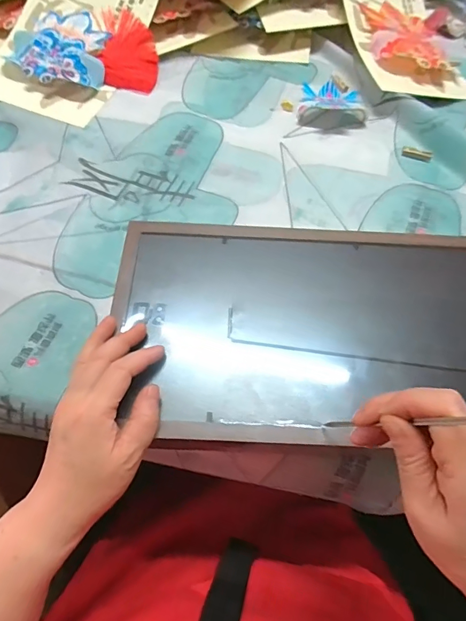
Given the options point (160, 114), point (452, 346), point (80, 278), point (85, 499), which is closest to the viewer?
point (85, 499)

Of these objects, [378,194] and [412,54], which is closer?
[378,194]

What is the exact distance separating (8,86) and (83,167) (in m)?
0.184

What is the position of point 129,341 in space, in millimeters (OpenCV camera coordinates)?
(-80, 24, 322)

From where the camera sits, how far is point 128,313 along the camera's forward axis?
0.350 meters

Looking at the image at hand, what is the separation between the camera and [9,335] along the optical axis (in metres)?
0.383

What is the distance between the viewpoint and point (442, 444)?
206 millimetres

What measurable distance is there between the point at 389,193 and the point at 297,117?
16.6 centimetres

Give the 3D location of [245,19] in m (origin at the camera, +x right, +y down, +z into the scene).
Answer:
(0.018, -0.428, 0.609)

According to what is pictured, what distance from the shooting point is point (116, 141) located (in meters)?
0.512

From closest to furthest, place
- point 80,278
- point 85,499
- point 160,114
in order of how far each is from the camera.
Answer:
1. point 85,499
2. point 80,278
3. point 160,114

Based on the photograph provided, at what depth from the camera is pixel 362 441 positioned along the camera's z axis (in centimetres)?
26.4

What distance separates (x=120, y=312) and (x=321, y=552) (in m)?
0.331

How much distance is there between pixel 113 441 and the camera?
10.94 inches

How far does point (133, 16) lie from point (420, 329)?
22.33 inches

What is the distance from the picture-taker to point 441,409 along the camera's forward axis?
0.207 m

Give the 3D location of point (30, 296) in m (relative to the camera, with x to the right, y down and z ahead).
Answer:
(-0.197, -0.013, 0.402)

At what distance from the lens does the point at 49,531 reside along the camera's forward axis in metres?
0.262

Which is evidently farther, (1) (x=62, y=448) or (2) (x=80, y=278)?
(2) (x=80, y=278)

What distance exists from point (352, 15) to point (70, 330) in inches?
22.54

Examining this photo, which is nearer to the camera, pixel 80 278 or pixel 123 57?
pixel 80 278

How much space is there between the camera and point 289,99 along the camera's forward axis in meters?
0.566

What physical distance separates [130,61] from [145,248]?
0.348 metres
